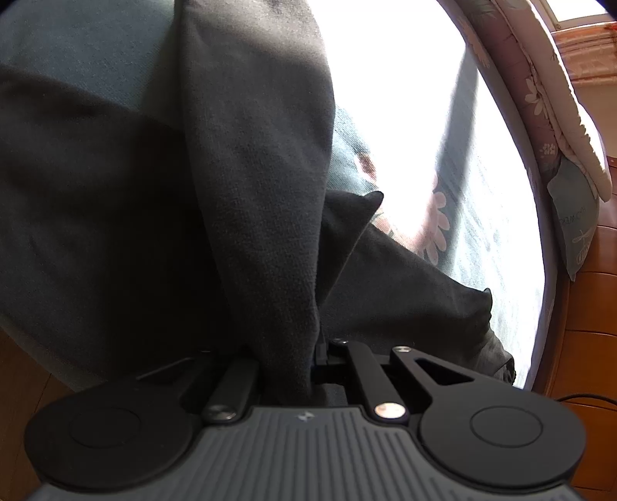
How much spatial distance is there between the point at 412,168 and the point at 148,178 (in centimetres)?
21.3

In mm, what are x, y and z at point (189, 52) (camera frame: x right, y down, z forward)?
(-59, -107, 110)

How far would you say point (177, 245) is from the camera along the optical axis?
0.13m

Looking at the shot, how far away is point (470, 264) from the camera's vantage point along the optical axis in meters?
0.30

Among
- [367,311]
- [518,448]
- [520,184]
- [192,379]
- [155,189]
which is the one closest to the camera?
[518,448]

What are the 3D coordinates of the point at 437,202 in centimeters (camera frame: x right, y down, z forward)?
(13.2, -5.8, 26.2)

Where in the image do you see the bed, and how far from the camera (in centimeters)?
[498, 216], 36.8 centimeters

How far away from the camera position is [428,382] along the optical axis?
70mm

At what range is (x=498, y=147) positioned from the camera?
1.325ft

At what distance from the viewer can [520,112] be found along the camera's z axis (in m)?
0.59

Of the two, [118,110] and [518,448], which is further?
[118,110]

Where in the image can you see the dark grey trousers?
(251, 185)

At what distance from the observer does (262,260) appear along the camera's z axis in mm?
99

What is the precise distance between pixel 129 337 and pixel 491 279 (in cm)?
41.1

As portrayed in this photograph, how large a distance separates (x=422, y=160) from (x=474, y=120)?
0.21m

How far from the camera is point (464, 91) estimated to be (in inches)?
13.29

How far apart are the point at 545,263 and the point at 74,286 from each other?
97.2 cm

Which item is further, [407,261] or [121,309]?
[407,261]

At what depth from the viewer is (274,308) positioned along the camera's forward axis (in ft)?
0.32
